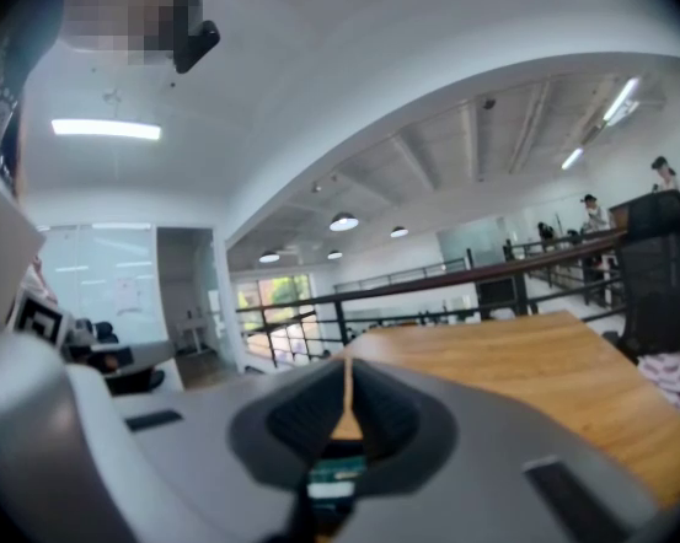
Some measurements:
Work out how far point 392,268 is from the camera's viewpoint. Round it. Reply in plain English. Seen from the camera, point 392,268 lies at a depth of 701cm.
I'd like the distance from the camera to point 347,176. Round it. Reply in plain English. Measured from the camera, point 347,176 is 430cm away.
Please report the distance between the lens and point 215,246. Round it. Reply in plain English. In camera coordinates, point 215,246 has a depth of 268cm.
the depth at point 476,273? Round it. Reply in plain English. The distance between the lens and point 476,273 is 90cm.
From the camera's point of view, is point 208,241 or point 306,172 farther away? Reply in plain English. Comparing how far point 306,172 and point 208,241 are from the camera, the farther is point 208,241.
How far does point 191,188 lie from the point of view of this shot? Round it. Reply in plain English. Point 191,188 is at a depth of 252cm.
